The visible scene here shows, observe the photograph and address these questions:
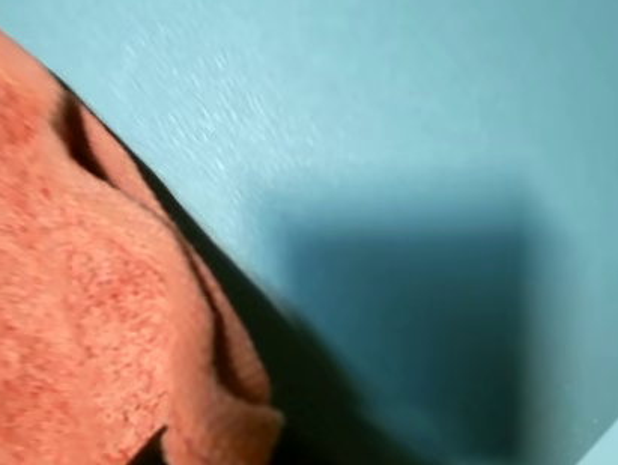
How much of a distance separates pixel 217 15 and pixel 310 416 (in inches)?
2.88

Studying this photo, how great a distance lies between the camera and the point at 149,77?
0.09 m

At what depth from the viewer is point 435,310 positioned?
96mm

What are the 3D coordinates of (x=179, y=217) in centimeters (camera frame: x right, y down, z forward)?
(-2.4, -0.3, 9.4)

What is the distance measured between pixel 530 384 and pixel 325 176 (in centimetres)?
5.3

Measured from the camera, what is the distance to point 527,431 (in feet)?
0.32

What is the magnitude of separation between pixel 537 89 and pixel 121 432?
9.5 cm

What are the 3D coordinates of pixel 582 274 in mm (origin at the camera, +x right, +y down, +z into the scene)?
(48, 8, 96)

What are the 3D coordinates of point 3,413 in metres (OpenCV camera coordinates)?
(-0.059, 0.034, 0.093)

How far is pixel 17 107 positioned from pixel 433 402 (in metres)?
0.09

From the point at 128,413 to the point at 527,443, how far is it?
2.94 inches

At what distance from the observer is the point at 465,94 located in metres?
0.09

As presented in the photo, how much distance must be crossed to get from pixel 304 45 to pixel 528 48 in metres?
0.04

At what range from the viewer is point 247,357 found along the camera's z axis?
91 millimetres

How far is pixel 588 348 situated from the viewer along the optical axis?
9.7 cm

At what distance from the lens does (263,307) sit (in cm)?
9.5

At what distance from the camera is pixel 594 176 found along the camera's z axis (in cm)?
9.6

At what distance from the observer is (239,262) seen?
0.311 ft
